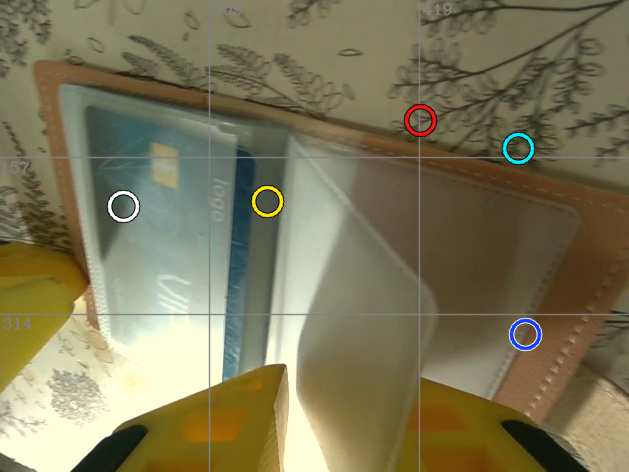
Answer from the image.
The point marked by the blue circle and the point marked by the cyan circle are 4.5 centimeters apart.
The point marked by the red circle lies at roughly 8.4 centimeters from the camera.
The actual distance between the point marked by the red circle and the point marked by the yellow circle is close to 4.1 centimeters.
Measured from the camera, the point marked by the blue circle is 9.2 centimeters away.
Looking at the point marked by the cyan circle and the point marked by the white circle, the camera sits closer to the point marked by the cyan circle.
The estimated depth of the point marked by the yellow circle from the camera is 9.8 centimeters.
